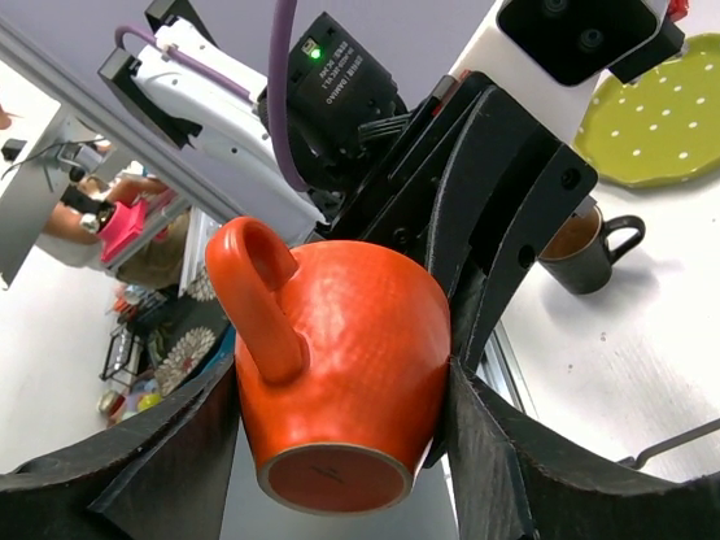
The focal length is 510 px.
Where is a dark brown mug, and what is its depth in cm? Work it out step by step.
Position in the image: (579, 258)
Edge pixels: (561, 283), (614, 218)
Apparent size = sqrt((614 - 561)**2 + (283 - 218)**2) = 84 px
True size ~ 7.4 cm
Distance from the camera = focal length * true size / apparent size = 510 * 7.4 / 84 = 44.9 cm
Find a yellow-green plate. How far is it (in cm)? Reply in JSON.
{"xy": [659, 130], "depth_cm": 53.3}
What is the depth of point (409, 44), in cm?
67.3
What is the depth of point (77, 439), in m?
2.329
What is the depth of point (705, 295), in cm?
43.4
